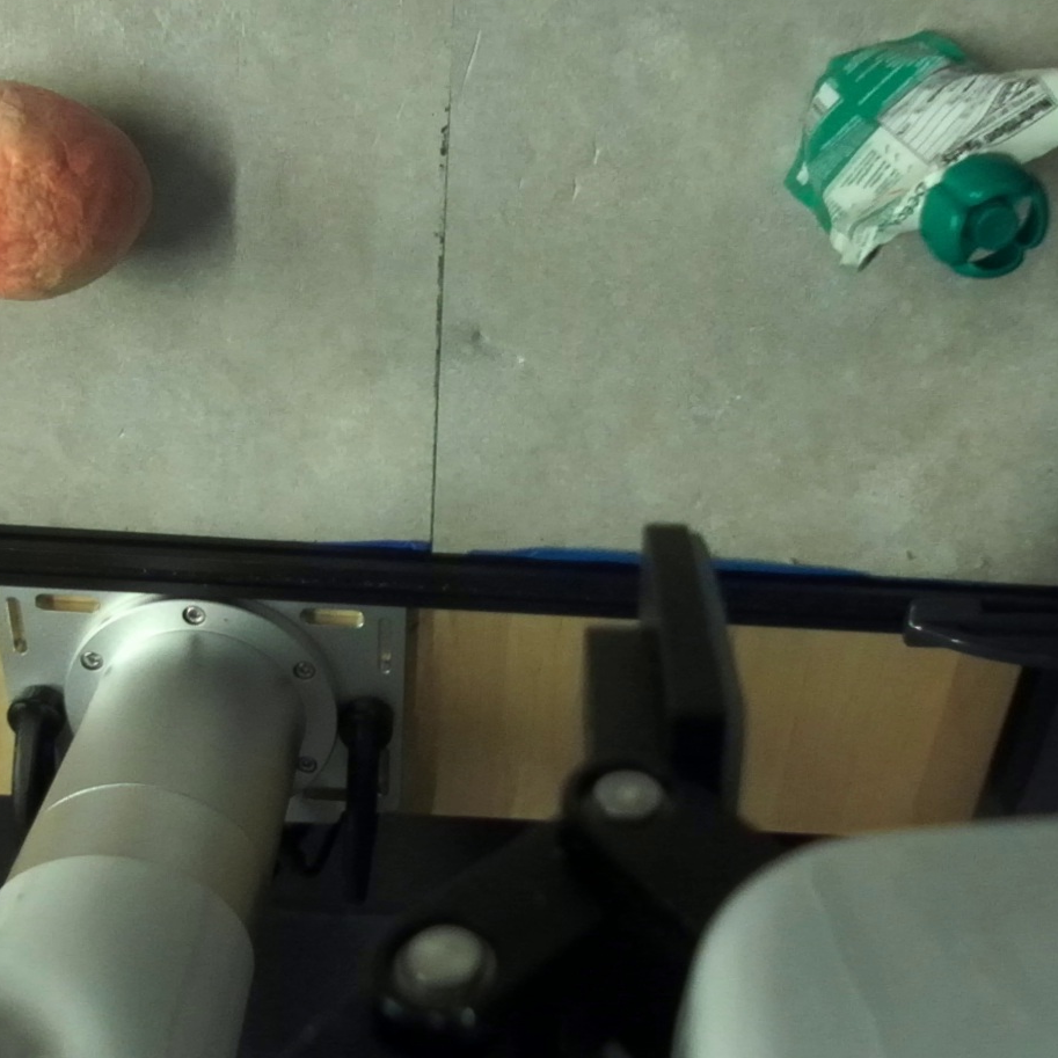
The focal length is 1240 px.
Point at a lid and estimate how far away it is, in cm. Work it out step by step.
Location: (984, 214)
Endpoints: (941, 177), (1025, 252)
Span in pixels = √((1025 - 941)² + (252 - 177)²) = 113 px
Actual span ≈ 3.2 cm
Distance = focal length × actual span / span in pixels = 1240 × 3.2 / 113 = 35.1 cm
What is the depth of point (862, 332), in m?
0.503
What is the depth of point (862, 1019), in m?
0.071
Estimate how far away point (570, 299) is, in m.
0.496
